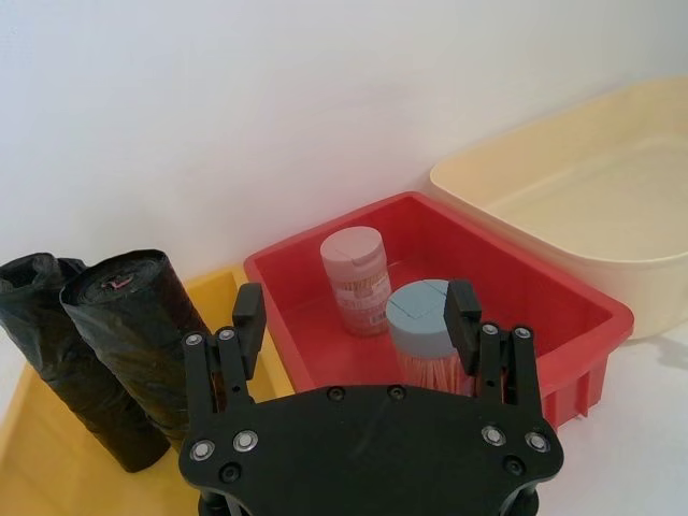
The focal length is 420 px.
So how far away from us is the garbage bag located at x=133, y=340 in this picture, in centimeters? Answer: 18.6 centimeters.
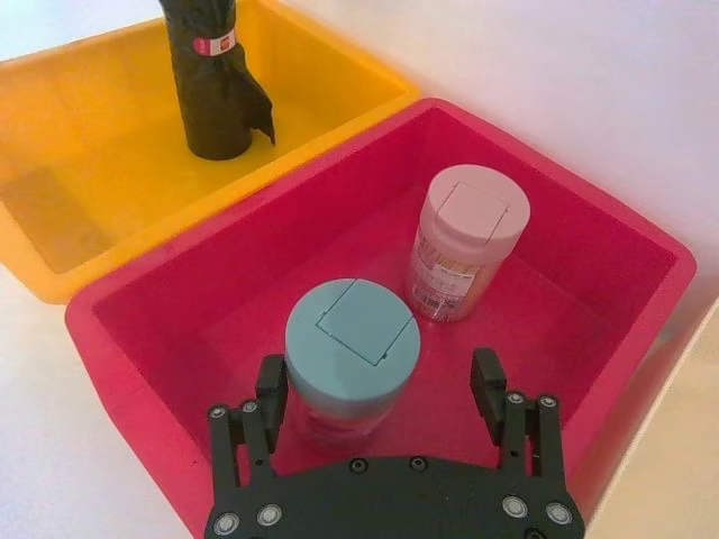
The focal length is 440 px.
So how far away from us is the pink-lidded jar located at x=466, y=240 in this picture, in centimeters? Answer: 19.9 centimeters.
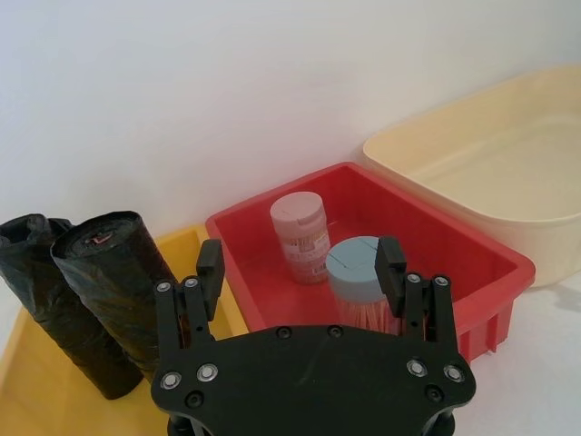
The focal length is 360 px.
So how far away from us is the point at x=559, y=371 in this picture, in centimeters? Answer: 25.1 centimeters.
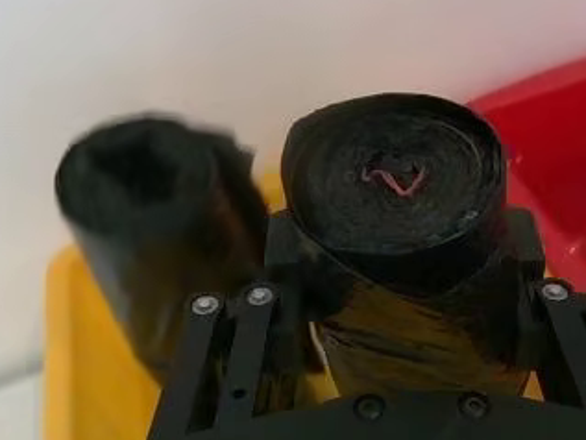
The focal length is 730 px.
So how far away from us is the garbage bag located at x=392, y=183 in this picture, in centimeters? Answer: 14.9 centimeters.
